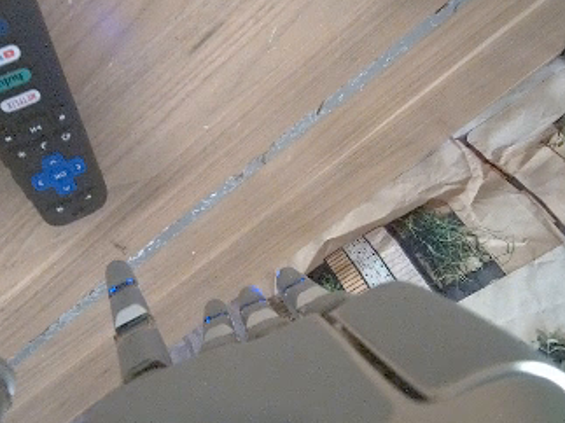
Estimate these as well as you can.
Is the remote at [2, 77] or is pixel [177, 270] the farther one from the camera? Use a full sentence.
Between the remote at [2, 77] and pixel [177, 270], the object deeper in the scene is pixel [177, 270].

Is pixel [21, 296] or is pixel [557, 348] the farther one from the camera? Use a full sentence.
Between pixel [21, 296] and pixel [557, 348], the object deeper in the scene is pixel [557, 348].

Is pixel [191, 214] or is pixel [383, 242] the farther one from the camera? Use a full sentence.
Between pixel [191, 214] and pixel [383, 242], the object deeper in the scene is pixel [383, 242].

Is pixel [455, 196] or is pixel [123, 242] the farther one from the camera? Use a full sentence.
Between pixel [455, 196] and pixel [123, 242], the object deeper in the scene is pixel [455, 196].

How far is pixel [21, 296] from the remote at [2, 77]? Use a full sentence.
In the real scene, pixel [21, 296] and the remote at [2, 77] are separated by 18.5 centimeters, point to point.

